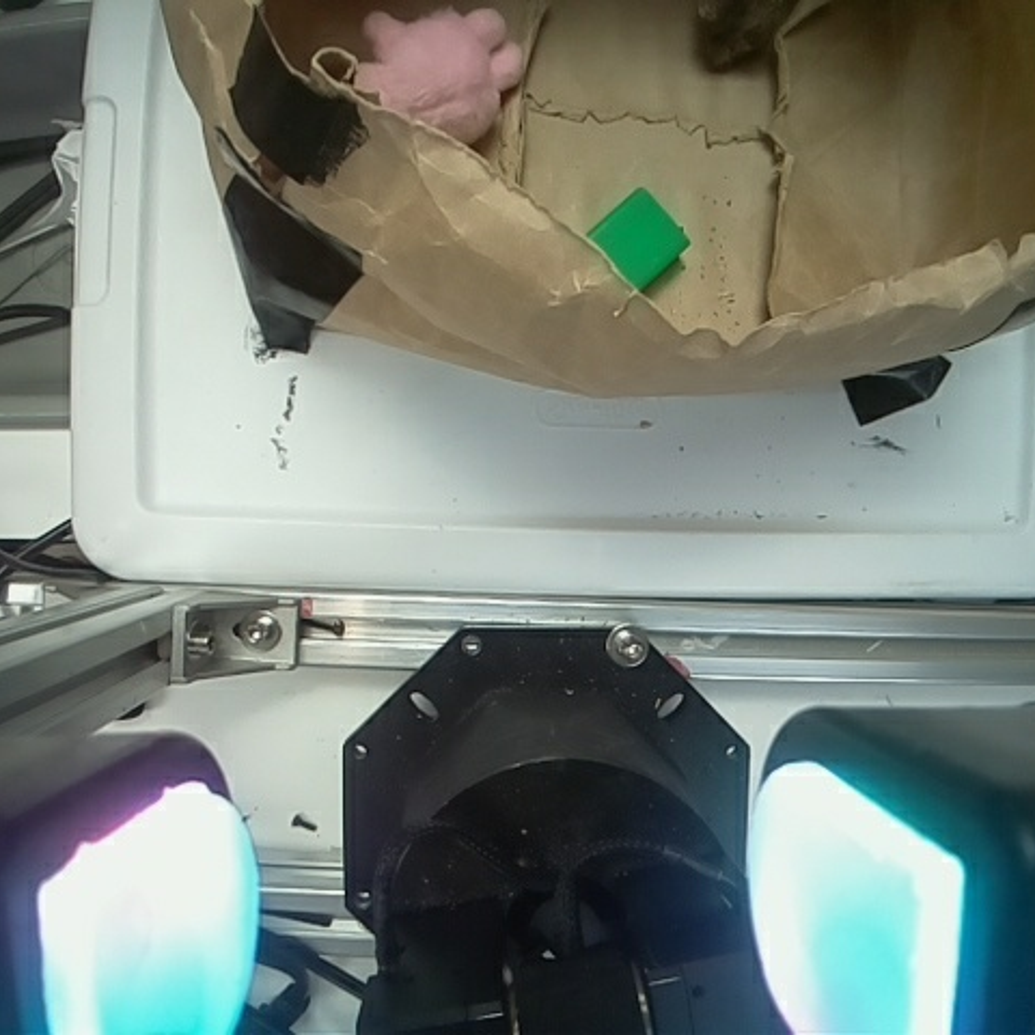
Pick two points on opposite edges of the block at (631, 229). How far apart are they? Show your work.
Physical size ≈ 3.1 cm
Edge pixels: (612, 208), (668, 268)
Apparent size = √((668 − 612)² + (268 − 208)²) = 82 px
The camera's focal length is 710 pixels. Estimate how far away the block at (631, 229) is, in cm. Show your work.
Depth = focal length × physical size / apparent size = 710 × 3.1 / 82 = 26.8 cm
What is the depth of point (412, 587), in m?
0.286
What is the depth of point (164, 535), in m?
0.285
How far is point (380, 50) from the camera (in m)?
0.244
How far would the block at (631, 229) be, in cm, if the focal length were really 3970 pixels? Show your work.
Depth = focal length × physical size / apparent size = 3970 × 3.1 / 82 = 150.1 cm
